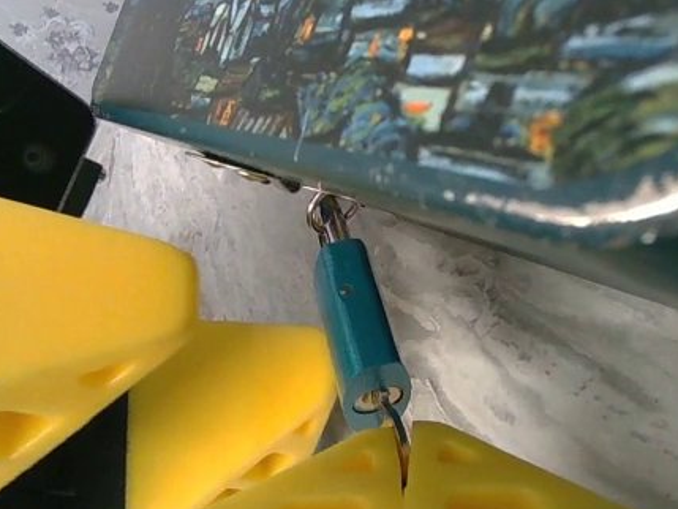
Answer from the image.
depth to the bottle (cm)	Bottle not found
sensor-to-pixel (82, 86) distance (cm)	61.5
key (x, y)	(402, 444)
farther target (pixel (557, 468), pixel (471, 329))	pixel (471, 329)
padlock in frame	Yes
